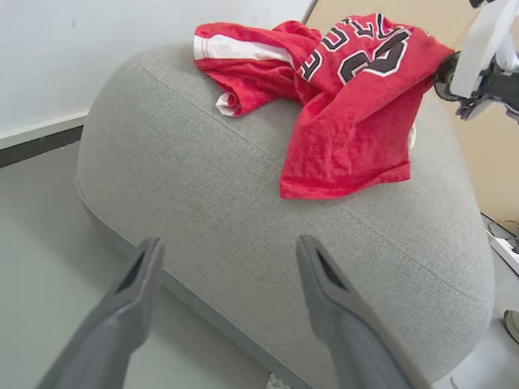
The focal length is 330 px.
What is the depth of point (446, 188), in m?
0.427
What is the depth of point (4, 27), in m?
0.464
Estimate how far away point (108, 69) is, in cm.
69.9
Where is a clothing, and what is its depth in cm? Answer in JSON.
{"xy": [350, 118], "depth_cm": 30.8}
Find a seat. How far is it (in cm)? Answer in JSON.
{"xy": [208, 185], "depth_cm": 37.9}
